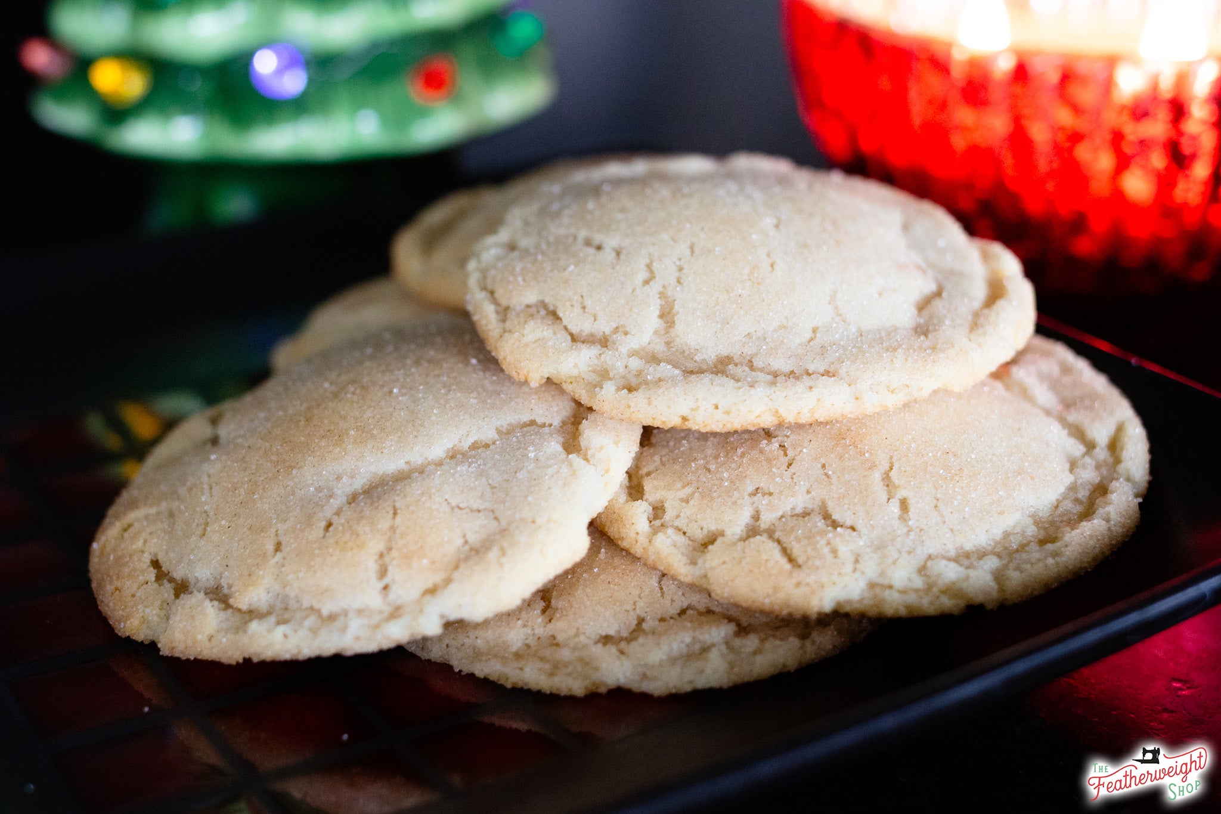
[INFO] the stack of cookies seen at [632, 440] estimated length: 0.157 m
[INFO] the sugar-coated cookie seen at [740, 292] len: 0.090 m
[INFO] the sugar-coated cookie seen at [740, 292] camera distance: 0.258 m
[INFO] lens-to-stack of cookies seen at [632, 440] distance: 0.253 m
